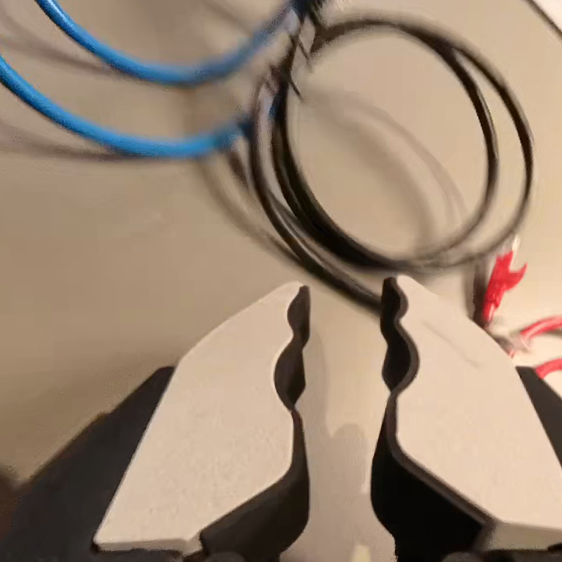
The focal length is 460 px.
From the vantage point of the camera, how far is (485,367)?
8.7 centimetres

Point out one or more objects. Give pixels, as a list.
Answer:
- black cord (396, 149)
- blue cord (60, 19)

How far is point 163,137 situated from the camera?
20.4cm

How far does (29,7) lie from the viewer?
0.214 m

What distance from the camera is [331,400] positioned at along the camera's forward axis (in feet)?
0.554

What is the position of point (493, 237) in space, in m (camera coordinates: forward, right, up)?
(0.238, 0.116, 0.023)

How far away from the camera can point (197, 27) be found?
241 millimetres

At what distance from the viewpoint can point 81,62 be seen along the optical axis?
20.9 centimetres

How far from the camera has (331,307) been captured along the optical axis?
0.188 meters

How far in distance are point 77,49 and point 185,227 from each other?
90mm

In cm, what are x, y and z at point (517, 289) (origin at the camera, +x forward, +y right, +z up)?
(22.6, 12.5, -0.5)

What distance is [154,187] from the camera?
0.191 m
